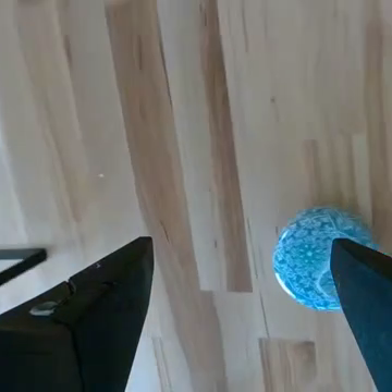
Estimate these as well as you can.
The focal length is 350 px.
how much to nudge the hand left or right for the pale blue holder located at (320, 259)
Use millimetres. 58 mm right
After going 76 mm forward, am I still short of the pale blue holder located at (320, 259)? yep
